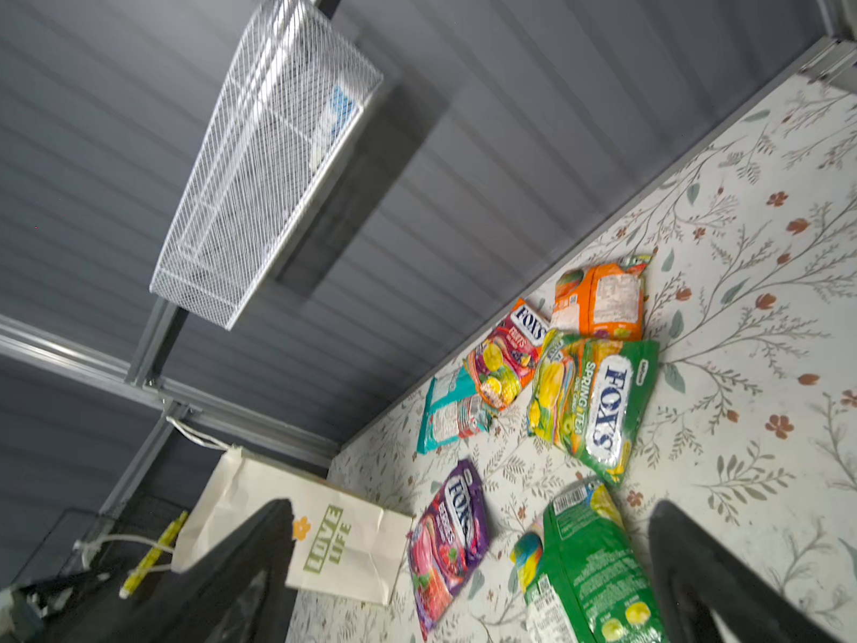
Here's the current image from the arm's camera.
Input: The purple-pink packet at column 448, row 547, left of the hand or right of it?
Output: Left
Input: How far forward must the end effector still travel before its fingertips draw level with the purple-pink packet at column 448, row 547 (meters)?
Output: 0.21 m
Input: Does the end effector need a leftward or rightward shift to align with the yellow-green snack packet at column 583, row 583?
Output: Right
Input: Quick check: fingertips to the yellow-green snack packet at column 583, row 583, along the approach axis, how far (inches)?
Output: 4 in
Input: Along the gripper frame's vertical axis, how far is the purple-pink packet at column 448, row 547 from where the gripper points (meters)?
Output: 0.35 m down
